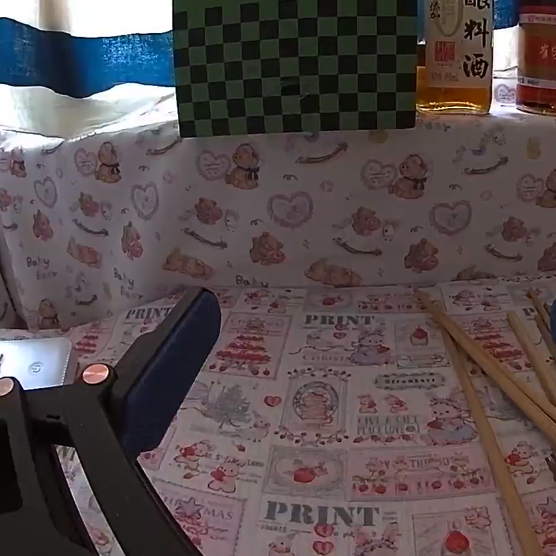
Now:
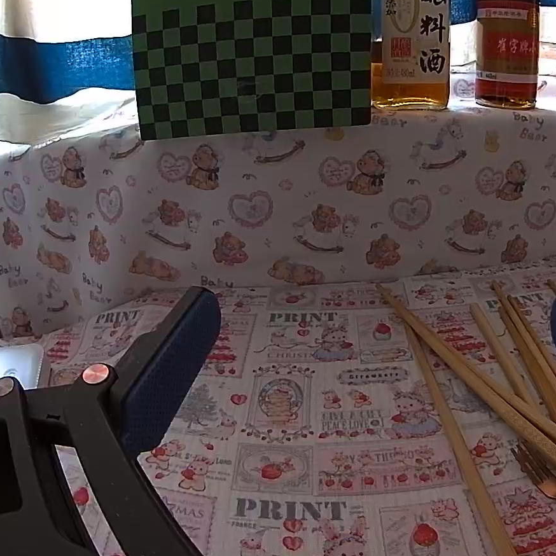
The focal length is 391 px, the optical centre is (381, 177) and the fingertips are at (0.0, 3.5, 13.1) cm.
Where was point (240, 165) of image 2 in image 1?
[281, 165]
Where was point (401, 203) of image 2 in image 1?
[442, 207]
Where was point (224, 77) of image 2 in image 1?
[267, 76]
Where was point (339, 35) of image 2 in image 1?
[385, 37]
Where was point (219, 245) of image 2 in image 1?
[257, 244]
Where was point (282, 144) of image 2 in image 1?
[324, 145]
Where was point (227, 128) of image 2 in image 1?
[269, 127]
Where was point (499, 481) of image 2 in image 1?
[532, 489]
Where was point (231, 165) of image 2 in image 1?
[272, 165]
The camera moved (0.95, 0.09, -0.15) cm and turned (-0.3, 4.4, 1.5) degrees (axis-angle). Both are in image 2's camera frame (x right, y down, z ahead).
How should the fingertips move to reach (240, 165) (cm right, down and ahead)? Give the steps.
Same point in image 1: (281, 165)
Lens distortion: small
Corrected for the turn = (281, 165) rotated by (0.3, -4.4, -1.5) degrees = (248, 166)
Disparity in x = 248 - 240 = 8 px, too small to triangulate
Depth ≈ 28.9 cm
Right of the camera ≈ -11.0 cm
Down from the camera ≈ -0.9 cm
From the fingertips = (right, down, depth) - fingertips = (-11.0, -0.9, 28.9) - (0.0, 3.5, 13.1) = (-11.0, -4.4, 15.8) cm
Between the fingers? no
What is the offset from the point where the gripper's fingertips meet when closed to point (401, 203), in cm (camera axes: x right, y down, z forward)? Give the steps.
Same point in image 1: (442, 207)
Lens distortion: too large to triangulate
Depth ≈ 32.7 cm
Right of the camera = (x - centre x) * depth / focal length = (401 - 381) * 32.7 / 391 = 1.7 cm
Down from the camera = (y - centre y) * depth / focal length = (203 - 177) * 32.7 / 391 = 2.2 cm
From the fingertips = (right, down, depth) - fingertips = (1.7, 2.2, 32.7) - (0.0, 3.5, 13.1) = (1.7, -1.3, 19.6) cm
Between the fingers? no
